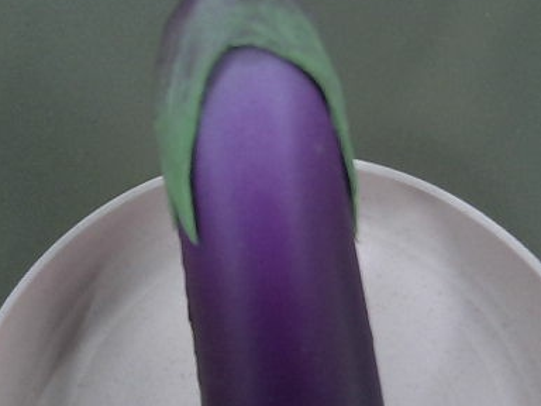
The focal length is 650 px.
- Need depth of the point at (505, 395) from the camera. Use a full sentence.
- The image puts the point at (505, 395) at a depth of 8.2 inches.
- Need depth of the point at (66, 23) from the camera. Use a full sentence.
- The image puts the point at (66, 23) at a depth of 9.1 inches.
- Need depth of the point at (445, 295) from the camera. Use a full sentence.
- The image puts the point at (445, 295) at a depth of 8.3 inches.
